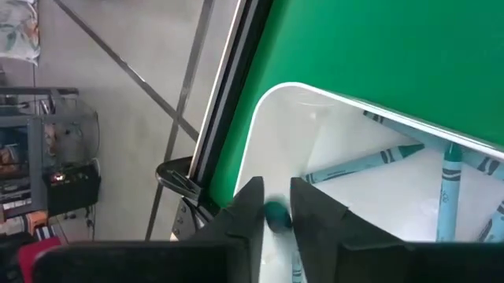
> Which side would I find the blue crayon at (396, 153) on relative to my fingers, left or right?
right
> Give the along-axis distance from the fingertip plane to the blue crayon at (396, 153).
2.5 in
